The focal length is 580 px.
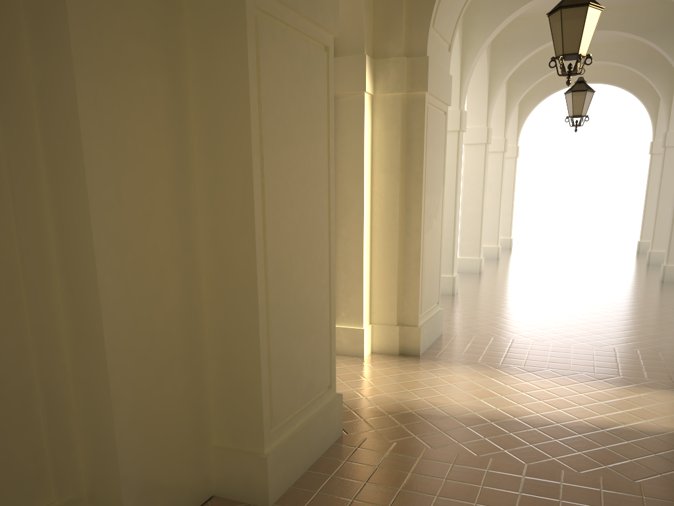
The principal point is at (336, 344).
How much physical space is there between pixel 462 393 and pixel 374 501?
275 centimetres

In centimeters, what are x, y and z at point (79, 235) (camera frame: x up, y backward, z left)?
(61, -323, 144)

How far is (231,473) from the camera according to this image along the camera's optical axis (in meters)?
4.45

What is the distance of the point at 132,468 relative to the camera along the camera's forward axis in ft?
12.0

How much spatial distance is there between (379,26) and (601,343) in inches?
223

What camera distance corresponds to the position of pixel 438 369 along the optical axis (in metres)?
7.75

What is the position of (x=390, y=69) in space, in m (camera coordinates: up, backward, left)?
(3.59, -7.52, -0.70)

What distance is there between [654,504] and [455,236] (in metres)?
9.36

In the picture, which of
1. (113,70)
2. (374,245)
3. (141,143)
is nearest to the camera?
(113,70)

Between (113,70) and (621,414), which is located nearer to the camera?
(113,70)

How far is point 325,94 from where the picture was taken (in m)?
4.74

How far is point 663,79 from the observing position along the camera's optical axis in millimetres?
17118

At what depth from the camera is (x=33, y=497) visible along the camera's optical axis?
11.2 feet

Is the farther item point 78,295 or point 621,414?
point 621,414

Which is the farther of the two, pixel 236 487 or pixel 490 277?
pixel 490 277

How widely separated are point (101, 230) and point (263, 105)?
1414 millimetres

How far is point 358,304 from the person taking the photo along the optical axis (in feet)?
26.9

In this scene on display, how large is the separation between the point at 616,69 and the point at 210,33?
21.7 m

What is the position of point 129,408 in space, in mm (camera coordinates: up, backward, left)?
(-398, -3598, 1292)

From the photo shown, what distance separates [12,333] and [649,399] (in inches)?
253

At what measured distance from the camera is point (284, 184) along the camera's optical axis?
4.23 meters

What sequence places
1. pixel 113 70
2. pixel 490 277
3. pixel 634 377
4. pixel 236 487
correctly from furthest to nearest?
pixel 490 277
pixel 634 377
pixel 236 487
pixel 113 70

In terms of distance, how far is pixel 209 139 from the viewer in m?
3.89
